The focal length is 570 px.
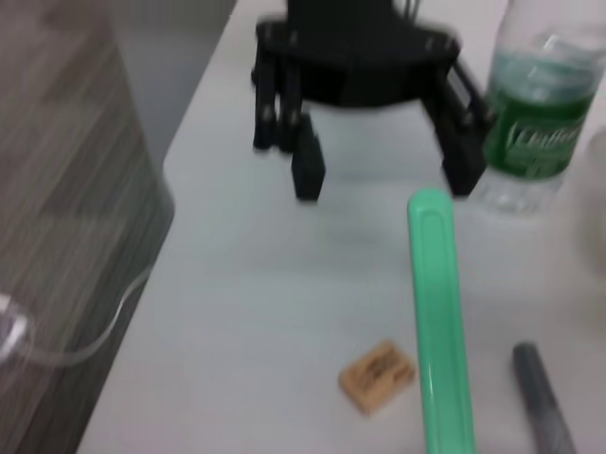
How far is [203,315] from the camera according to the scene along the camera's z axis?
1.041 ft

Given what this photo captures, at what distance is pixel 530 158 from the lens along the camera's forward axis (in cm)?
33.5

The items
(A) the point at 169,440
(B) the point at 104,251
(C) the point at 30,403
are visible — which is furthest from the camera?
(B) the point at 104,251

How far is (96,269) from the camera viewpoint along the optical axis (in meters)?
1.244

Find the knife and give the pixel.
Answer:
(440, 323)

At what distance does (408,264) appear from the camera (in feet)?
1.115

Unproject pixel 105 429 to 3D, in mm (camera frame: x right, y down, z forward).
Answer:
(-96, 95, 272)

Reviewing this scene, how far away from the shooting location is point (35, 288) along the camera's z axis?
1211 mm

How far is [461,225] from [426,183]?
4.5 cm

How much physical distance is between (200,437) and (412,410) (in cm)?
10.0

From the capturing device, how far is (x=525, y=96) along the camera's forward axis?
0.312 meters

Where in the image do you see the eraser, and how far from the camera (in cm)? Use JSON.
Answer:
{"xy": [378, 377], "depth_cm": 27.4}

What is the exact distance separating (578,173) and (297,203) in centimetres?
19.2

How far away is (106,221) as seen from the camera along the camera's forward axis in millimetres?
1356

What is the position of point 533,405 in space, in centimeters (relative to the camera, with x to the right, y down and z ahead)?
(10.2, 8.1, 26.4)

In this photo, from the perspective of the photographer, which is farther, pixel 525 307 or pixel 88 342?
pixel 88 342

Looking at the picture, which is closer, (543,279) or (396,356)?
(396,356)

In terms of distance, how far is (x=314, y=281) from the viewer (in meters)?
0.333

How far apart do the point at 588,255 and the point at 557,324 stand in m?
0.059
